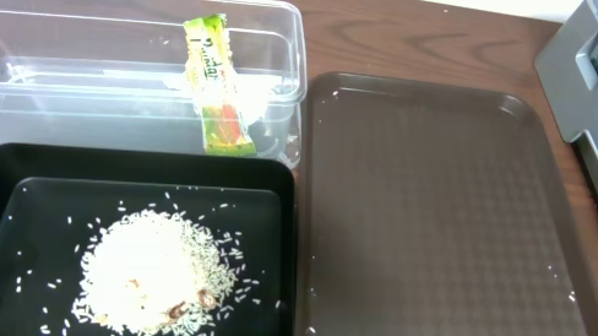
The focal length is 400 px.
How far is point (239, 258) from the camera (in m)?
0.368
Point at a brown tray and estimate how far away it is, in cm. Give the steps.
Pixel: (445, 271)
Edge pixels: (300, 256), (588, 265)
Apparent size = √((588 − 300)² + (265 − 256)²) = 288 px
Real size ≈ 30.1 cm
Depth = focal length × real size ÷ apparent size = 400 × 30.1 ÷ 288 = 41.8 cm
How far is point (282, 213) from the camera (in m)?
0.394
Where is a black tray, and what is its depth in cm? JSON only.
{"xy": [39, 184], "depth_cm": 37.2}
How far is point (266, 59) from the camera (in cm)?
43.6
